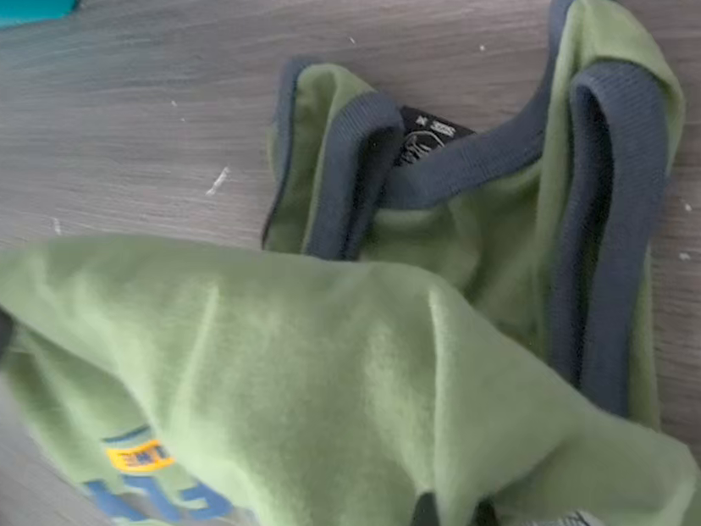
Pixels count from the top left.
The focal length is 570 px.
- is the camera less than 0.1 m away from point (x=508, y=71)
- nope
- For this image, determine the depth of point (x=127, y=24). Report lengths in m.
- It's roughly 0.392 m from the lens.
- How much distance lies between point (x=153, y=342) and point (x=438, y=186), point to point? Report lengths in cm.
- The distance is about 9.7 cm.
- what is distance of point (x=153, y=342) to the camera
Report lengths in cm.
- It's roughly 14.8 cm from the lens.
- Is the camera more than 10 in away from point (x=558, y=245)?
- nope
